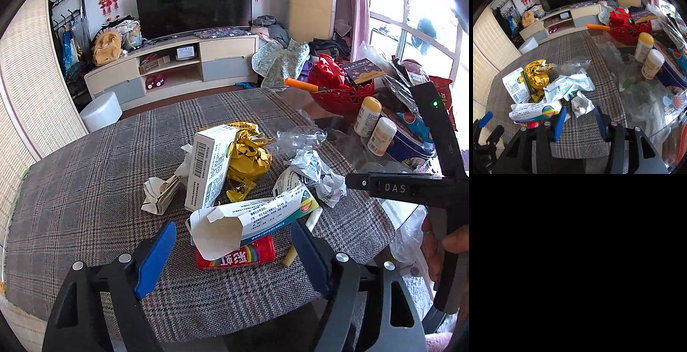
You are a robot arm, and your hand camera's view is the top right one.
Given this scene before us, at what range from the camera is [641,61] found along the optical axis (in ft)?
0.681

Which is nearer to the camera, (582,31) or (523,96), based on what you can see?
(523,96)

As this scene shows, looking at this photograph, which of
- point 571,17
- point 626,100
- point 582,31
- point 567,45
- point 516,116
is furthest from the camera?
point 571,17

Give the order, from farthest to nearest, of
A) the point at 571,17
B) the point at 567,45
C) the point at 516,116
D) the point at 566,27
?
1. the point at 566,27
2. the point at 571,17
3. the point at 567,45
4. the point at 516,116

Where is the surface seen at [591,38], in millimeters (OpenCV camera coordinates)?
(51, -218, 316)

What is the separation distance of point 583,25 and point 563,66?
4.453ft

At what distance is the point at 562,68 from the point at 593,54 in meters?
0.135

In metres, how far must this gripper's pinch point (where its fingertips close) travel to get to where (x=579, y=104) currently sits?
0.048

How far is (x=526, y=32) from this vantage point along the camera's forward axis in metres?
1.005

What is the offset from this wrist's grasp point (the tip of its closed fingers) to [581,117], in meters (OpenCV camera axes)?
(0.003, 0.033, 0.056)

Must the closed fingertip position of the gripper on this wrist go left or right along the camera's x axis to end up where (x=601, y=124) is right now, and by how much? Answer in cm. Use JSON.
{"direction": "right", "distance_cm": 2.2}

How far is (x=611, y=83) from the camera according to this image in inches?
7.92

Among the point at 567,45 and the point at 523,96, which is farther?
the point at 567,45

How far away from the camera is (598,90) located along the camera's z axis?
0.672 ft

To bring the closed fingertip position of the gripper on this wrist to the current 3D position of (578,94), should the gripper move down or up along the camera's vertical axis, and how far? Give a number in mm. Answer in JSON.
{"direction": "up", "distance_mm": 22}

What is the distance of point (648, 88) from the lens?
19.6 centimetres

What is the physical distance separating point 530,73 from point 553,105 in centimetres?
12.0

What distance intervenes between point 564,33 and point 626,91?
4.709ft

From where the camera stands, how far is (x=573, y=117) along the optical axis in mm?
189

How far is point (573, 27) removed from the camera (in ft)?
3.732

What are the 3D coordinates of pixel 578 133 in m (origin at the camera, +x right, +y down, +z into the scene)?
(-0.004, 0.105, 0.168)

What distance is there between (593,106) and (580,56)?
7.43 inches

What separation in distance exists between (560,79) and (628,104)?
23.8 cm

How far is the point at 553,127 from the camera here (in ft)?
0.243

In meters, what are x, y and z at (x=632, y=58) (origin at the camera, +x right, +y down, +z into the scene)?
(0.268, -0.148, 0.334)

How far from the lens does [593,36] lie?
1033 mm

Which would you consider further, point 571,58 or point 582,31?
point 582,31
